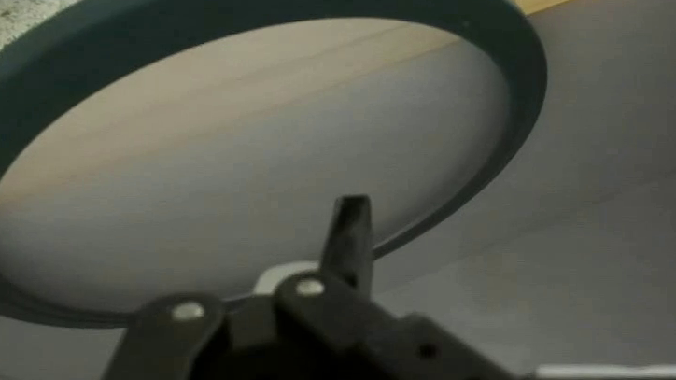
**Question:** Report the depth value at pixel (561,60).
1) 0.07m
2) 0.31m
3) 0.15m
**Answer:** 2) 0.31m

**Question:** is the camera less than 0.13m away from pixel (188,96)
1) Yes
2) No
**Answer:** 2) No

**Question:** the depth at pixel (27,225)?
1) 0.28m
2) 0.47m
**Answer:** 1) 0.28m

